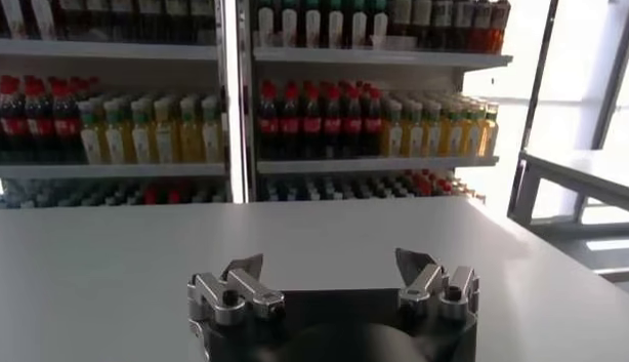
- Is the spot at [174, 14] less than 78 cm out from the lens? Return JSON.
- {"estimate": false}
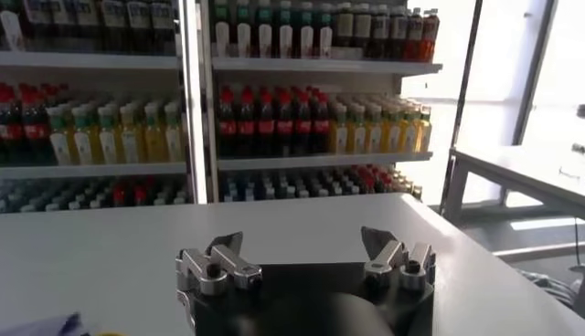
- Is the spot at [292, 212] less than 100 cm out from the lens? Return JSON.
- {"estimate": true}
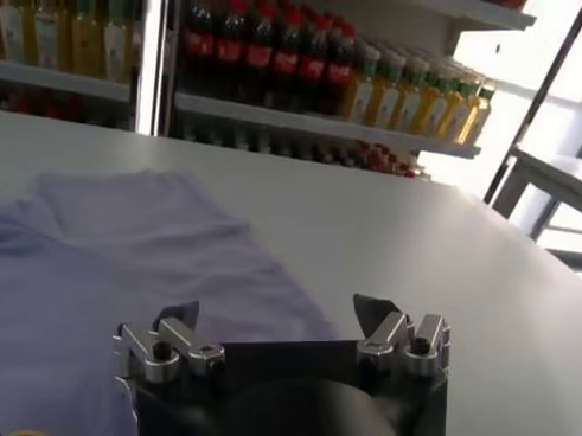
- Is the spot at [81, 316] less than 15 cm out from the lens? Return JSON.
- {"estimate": false}
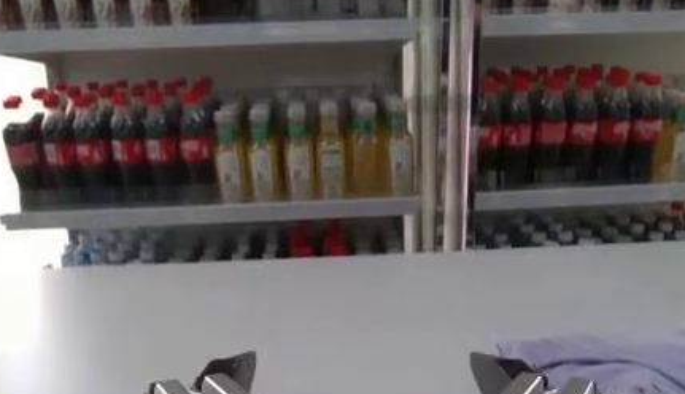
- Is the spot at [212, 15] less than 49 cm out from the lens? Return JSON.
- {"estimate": false}
